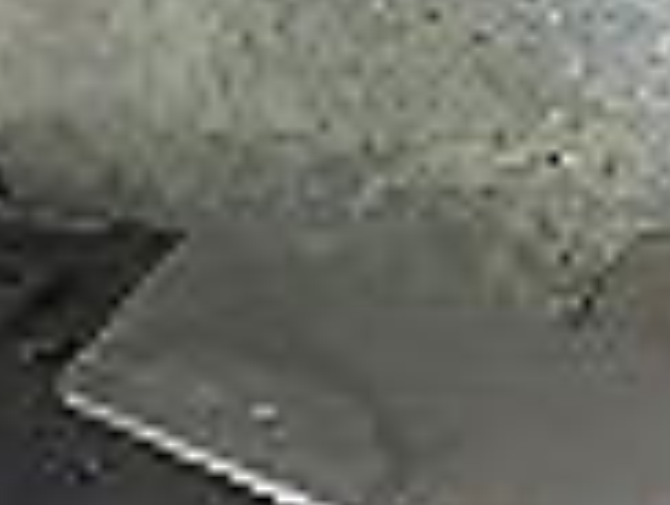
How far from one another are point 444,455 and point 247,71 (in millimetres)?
391

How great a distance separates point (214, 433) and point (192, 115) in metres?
0.40

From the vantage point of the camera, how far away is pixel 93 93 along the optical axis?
2.249 feet

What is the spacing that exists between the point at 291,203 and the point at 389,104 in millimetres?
95

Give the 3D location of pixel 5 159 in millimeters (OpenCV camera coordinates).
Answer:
(-234, -69, 767)

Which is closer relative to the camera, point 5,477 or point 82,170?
point 5,477

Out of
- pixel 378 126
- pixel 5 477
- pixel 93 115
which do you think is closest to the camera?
pixel 5 477

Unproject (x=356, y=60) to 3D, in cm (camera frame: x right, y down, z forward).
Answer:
(1.3, -10.3, 53.3)

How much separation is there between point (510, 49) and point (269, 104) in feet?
0.55

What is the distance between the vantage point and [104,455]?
0.27 meters

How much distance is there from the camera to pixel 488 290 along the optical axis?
503 millimetres

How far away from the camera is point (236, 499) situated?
0.794 feet

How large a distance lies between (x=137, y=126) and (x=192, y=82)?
61 mm

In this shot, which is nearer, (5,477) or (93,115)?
(5,477)

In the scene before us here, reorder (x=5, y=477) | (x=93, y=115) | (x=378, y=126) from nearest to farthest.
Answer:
1. (x=5, y=477)
2. (x=378, y=126)
3. (x=93, y=115)

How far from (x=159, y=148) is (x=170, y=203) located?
0.116 feet

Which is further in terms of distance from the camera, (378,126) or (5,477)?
(378,126)

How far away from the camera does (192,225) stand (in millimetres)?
645

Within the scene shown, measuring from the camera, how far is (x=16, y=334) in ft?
1.09

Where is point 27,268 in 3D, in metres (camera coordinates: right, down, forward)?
(-0.111, 0.006, 0.394)

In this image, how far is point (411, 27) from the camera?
50.5 cm

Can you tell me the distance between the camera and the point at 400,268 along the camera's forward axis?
54.0 centimetres

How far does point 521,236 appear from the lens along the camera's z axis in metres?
0.48
